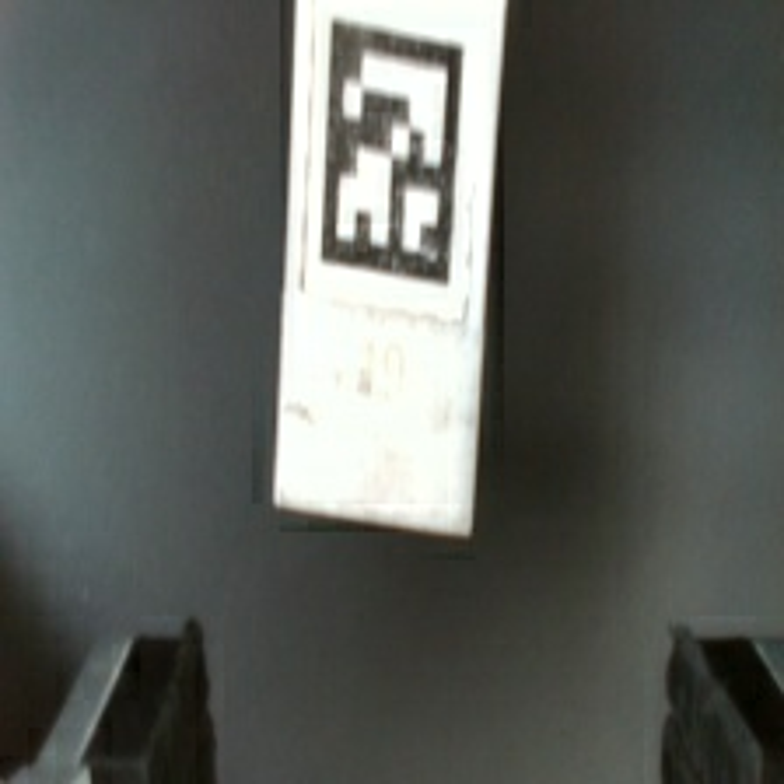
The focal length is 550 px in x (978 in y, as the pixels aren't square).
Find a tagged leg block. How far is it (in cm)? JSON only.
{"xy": [386, 299], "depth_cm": 8.4}
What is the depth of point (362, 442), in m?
0.08
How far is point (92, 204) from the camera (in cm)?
11.0
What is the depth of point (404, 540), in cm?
11.6
